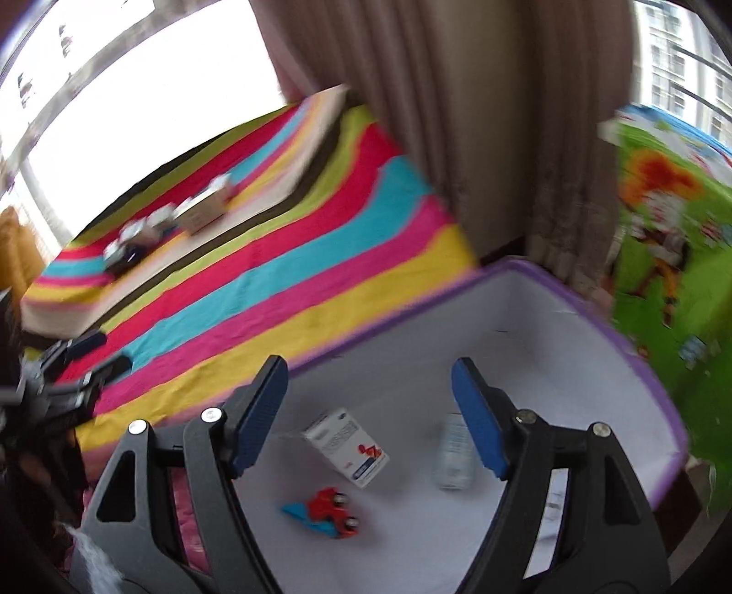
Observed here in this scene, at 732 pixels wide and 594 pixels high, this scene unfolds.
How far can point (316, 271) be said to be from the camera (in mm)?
252

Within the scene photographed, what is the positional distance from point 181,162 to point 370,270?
54.2 centimetres

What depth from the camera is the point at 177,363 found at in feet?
0.70

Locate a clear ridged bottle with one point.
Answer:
[453, 457]

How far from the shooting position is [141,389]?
200 mm

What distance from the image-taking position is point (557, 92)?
1.352 ft

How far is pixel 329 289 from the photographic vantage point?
235mm

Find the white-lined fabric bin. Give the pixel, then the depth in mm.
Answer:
(526, 320), 213 mm

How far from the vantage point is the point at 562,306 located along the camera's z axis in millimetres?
176

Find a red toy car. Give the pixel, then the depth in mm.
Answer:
(332, 505), 166 mm

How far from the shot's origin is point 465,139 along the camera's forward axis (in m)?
0.55

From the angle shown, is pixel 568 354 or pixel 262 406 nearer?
pixel 262 406

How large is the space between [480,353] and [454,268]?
82mm

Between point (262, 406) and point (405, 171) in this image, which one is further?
point (405, 171)

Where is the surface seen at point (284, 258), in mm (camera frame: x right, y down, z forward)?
(-84, -31, 276)

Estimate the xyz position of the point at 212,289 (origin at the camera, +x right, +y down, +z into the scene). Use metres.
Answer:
(-0.167, 0.000, 0.273)

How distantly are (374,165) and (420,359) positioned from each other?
0.649 ft

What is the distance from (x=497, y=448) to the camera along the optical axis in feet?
0.20

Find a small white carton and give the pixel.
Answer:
(348, 446)

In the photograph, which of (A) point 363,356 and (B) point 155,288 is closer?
(A) point 363,356

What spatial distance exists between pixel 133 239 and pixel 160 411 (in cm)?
40.2
